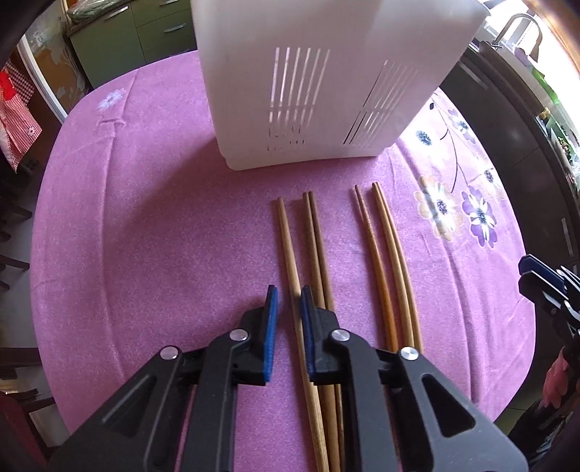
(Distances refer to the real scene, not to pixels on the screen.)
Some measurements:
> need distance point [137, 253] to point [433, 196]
Roughly 0.246 metres in a straight line.
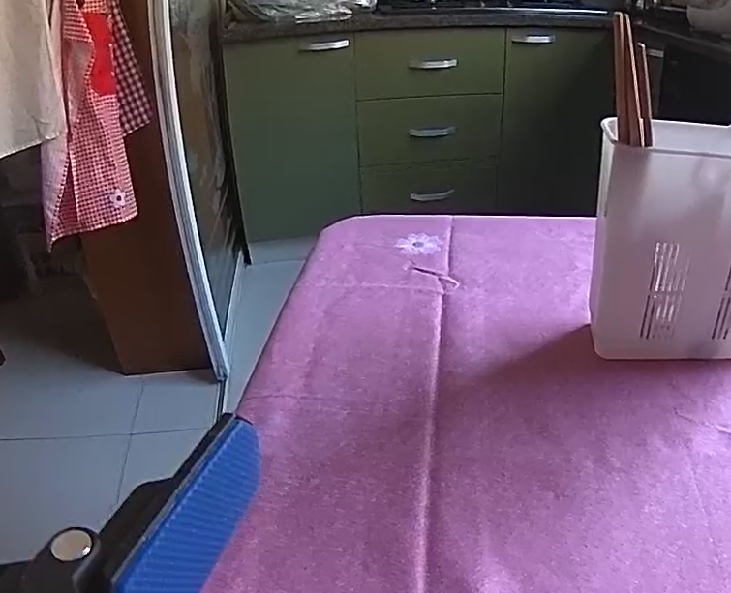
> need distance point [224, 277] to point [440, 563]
Roughly 1.524 metres in a straight line.
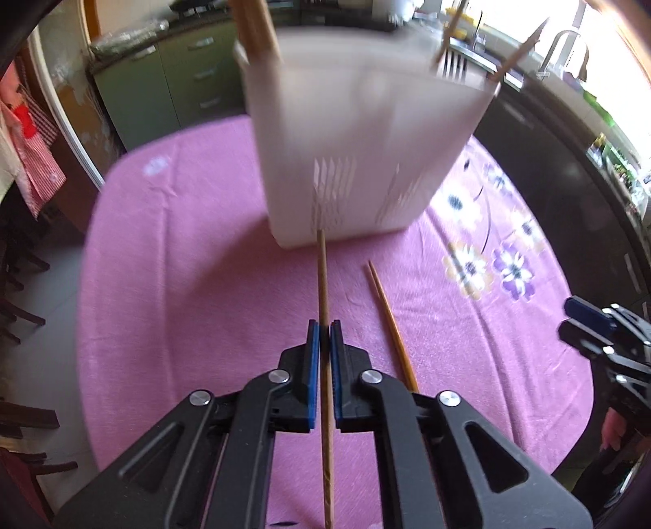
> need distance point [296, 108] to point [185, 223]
Roughly 0.179 metres in a straight line.
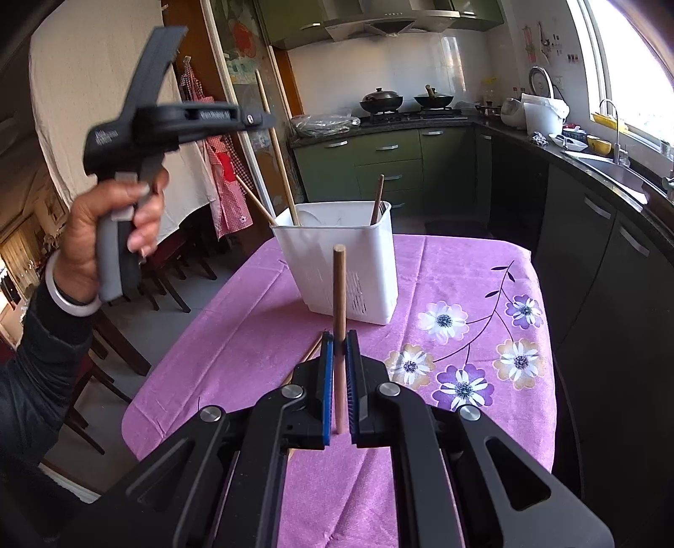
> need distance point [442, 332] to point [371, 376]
Roughly 0.263 metres in a straight line.
